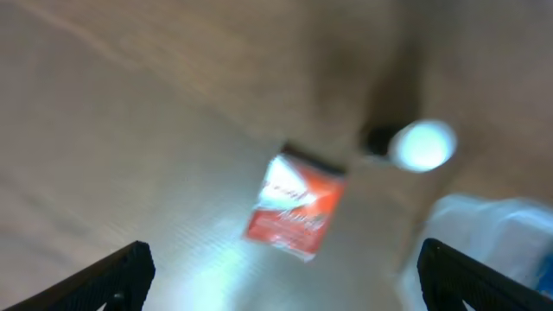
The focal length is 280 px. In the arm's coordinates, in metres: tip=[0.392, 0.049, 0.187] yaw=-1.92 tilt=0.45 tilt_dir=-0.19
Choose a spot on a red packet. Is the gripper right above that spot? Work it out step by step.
Red packet: pixel (302, 189)
Spot straight below the gripper: (291, 190)
Error right in the picture ~ 0.011 m
Error up in the picture ~ 0.001 m
Picture right, in the arm's axes = (cos(yaw), sin(yaw)) = (cos(-1.92), sin(-1.92)) = (-0.342, -0.940)
Picture up, in the arm's axes = (-sin(yaw), cos(yaw)) = (0.940, -0.342)
Move = error right * picture right + error up * picture up = 0.011 * (-0.342, -0.940) + 0.001 * (0.940, -0.342) = (-0.003, -0.011) m
Goal = tip + move = (0.392, 0.049) + (-0.003, -0.011) = (0.389, 0.038) m
Distance to move = sqrt((-0.003)**2 + (-0.011)**2) = 0.011 m
Lined up (within 0.02 m)? 0.011 < 0.02, so yes
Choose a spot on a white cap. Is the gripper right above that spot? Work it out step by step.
White cap: pixel (423, 143)
Spot straight below the gripper: (291, 190)
Error right in the picture ~ 0.084 m
Error up in the picture ~ 0.041 m
Picture right, in the arm's axes = (cos(yaw), sin(yaw)) = (cos(-1.92), sin(-1.92)) = (-0.342, -0.940)
Picture up, in the arm's axes = (-sin(yaw), cos(yaw)) = (0.940, -0.342)
Move = error right * picture right + error up * picture up = 0.084 * (-0.342, -0.940) + 0.041 * (0.940, -0.342) = (0.010, -0.093) m
Goal = tip + move = (0.392, 0.049) + (0.010, -0.093) = (0.402, -0.044) m
Distance to move = sqrt(0.010**2 + (-0.093)**2) = 0.094 m
Lined up (within 0.02 m)? 0.094 >= 0.02, so no
